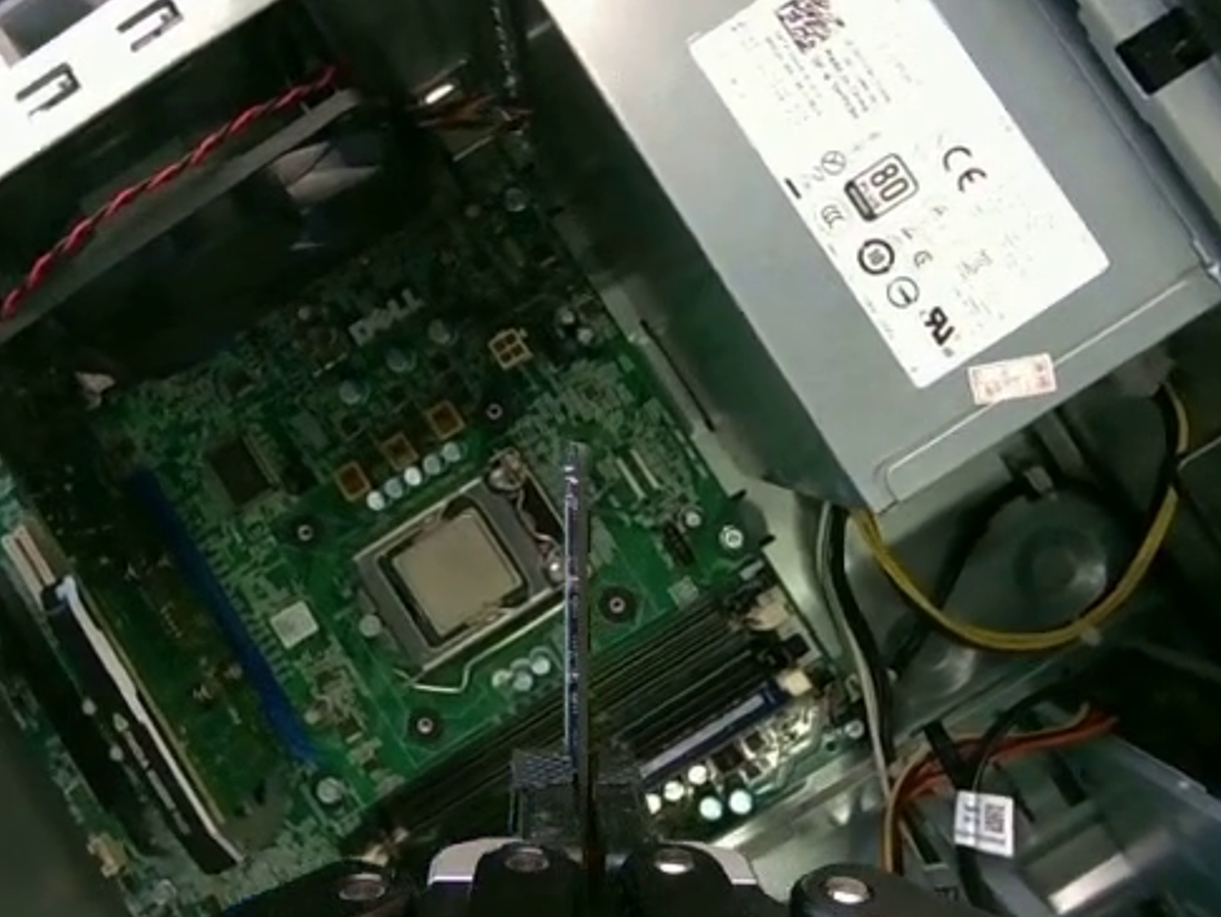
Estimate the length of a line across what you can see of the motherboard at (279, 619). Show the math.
Real span ≈ 24.6 cm
Edges: (20, 725), (698, 449)
Apparent span = sqrt((698 - 20)^2 + (725 - 449)^2) = 732 px
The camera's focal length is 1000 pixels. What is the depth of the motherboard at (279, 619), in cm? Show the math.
Depth = focal length * real span / apparent span = 1000 * 24.6 / 732 = 33.6 cm
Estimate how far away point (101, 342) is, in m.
0.235
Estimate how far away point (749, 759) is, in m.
0.318
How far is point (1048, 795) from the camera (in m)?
0.322
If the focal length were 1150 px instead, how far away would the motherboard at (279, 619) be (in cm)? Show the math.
Depth = focal length * real span / apparent span = 1150 * 24.6 / 732 = 38.6 cm
